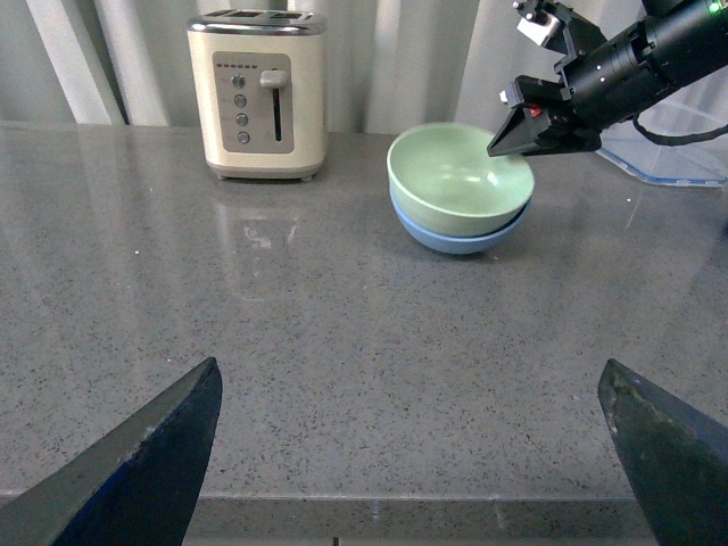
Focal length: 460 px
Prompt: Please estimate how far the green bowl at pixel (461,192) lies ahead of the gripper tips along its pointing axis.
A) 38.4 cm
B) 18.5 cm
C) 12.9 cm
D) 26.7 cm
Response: A

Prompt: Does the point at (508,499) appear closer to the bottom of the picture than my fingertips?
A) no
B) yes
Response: B

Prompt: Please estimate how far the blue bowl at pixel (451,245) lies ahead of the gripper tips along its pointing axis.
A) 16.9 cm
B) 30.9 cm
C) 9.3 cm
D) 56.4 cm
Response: B

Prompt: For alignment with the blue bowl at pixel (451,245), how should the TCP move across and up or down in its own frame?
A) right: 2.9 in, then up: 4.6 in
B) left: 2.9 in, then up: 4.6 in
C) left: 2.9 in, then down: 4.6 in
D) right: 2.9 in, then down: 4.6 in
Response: D

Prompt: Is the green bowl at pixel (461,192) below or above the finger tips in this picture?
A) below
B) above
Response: B

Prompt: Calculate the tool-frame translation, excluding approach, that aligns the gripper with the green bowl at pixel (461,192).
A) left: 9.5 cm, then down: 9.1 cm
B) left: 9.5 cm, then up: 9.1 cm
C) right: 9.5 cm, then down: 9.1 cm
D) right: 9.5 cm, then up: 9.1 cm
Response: C

